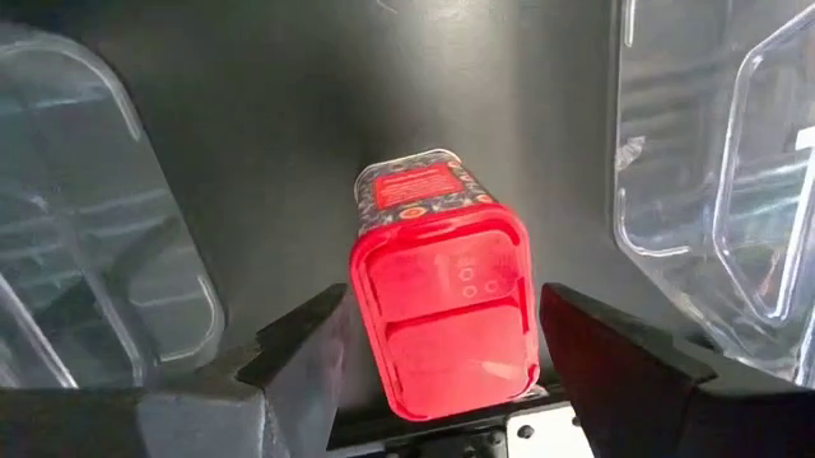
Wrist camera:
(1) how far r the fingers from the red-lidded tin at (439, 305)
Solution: 4 millimetres
